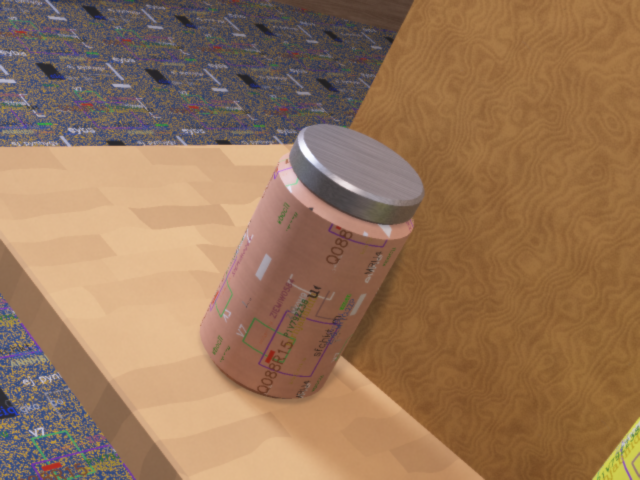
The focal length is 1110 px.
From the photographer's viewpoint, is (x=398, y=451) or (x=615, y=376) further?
(x=398, y=451)

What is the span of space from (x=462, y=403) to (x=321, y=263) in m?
0.131

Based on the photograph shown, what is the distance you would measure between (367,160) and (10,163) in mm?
238

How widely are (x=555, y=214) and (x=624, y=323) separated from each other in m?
0.064

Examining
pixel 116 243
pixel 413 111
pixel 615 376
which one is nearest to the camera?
pixel 615 376

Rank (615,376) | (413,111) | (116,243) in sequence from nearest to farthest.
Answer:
(615,376) < (413,111) < (116,243)

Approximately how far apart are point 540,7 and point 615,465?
0.223m

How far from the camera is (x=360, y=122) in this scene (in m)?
0.613

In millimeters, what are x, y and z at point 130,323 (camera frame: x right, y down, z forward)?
(-100, 44, 588)

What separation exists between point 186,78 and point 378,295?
2447 mm

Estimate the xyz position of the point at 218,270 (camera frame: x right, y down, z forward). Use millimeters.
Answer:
(-61, 18, 669)

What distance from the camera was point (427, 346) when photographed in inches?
24.21

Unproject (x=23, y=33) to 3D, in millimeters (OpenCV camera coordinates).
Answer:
(-746, -519, 2792)

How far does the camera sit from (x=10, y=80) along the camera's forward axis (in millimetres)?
2559

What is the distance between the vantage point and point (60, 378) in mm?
1801

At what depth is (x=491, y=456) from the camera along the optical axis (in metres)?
0.605

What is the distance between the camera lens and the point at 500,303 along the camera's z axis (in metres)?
0.585

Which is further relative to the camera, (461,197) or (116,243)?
(116,243)

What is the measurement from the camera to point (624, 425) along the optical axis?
558 mm

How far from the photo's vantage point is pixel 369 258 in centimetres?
54.1

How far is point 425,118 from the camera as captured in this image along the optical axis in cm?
59.0

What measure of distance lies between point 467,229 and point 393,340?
8.2cm

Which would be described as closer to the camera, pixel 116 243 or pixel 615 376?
pixel 615 376
